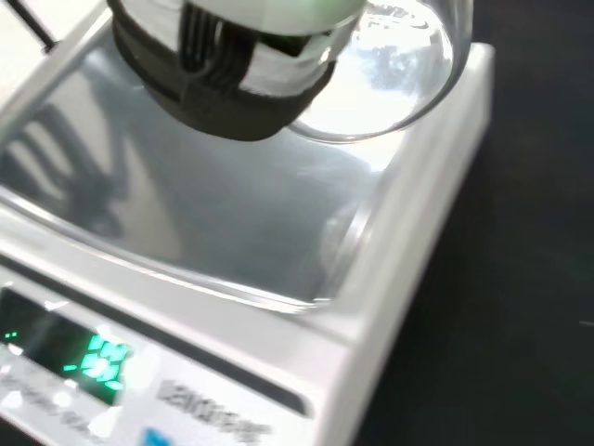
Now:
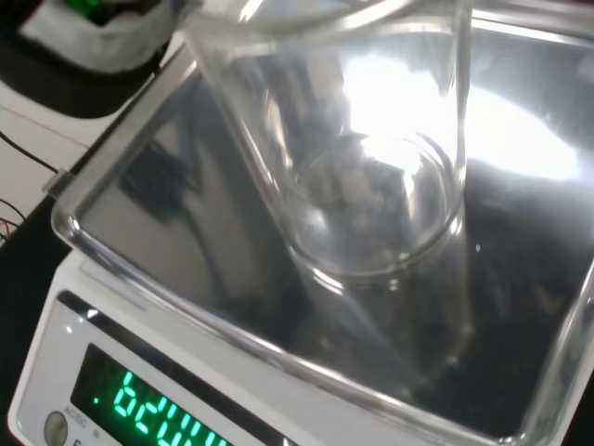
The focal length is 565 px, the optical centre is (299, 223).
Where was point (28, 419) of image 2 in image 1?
out of view
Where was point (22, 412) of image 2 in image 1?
out of view
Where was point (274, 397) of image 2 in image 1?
[151, 300]
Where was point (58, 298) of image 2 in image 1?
out of view
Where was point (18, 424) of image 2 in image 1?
out of view
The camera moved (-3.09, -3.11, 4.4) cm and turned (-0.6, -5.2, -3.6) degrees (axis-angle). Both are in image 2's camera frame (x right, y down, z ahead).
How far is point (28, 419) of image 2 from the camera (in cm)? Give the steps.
In image 1: out of view, so can't triangulate
Estimated depth ≈ 23.5 cm
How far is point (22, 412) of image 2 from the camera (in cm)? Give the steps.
In image 1: out of view, so can't triangulate
Estimated depth ≈ 23.6 cm
